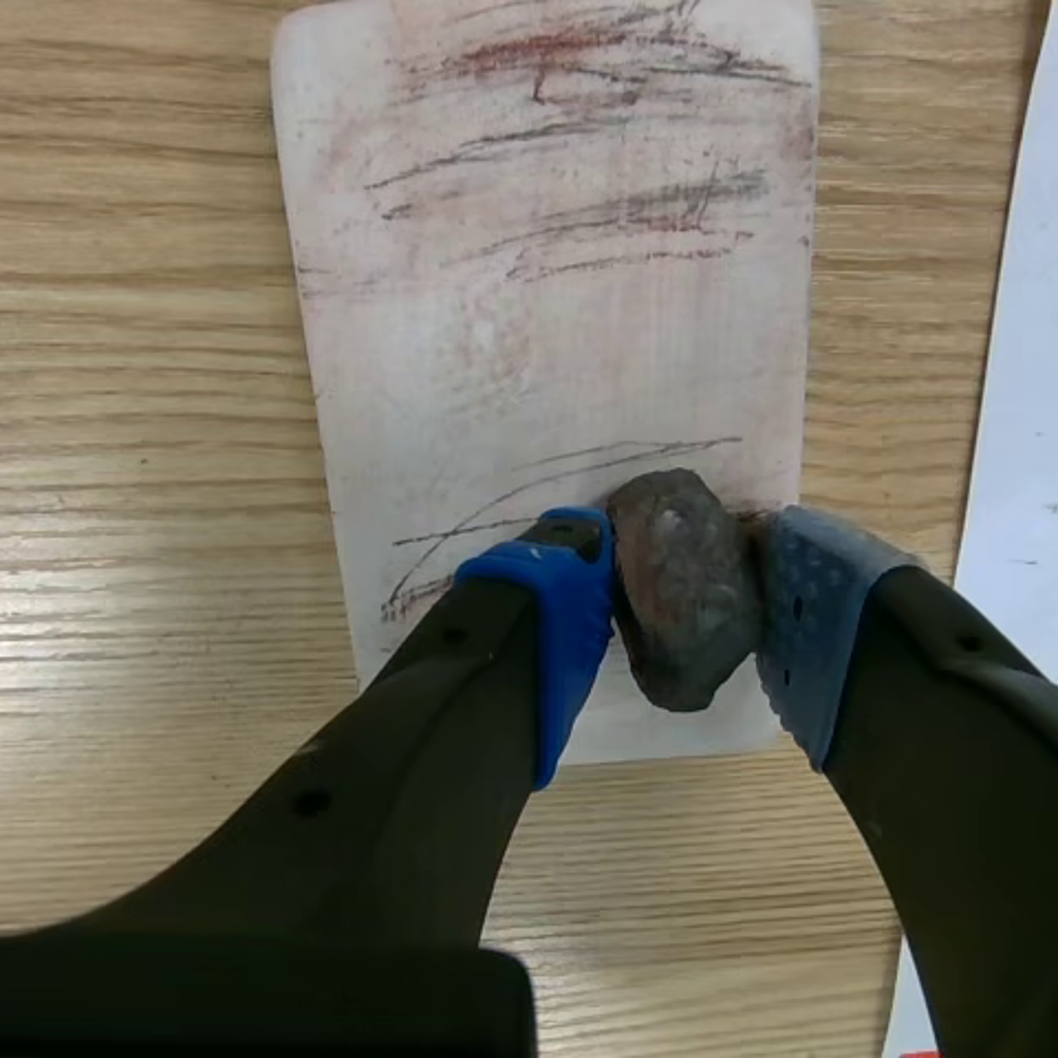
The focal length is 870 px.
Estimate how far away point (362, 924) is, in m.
0.067
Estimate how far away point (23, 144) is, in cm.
10.0
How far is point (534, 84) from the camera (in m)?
0.090
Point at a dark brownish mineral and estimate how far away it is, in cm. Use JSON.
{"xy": [677, 585], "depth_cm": 11.6}
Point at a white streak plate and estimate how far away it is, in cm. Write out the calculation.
Pixel: (549, 289)
Edge pixels: (309, 339), (807, 339)
Apparent size = 807 - 309 = 498 px
Physical size ≈ 5.8 cm
Depth = focal length · physical size / apparent size = 870 · 5.8 / 498 = 10.1 cm
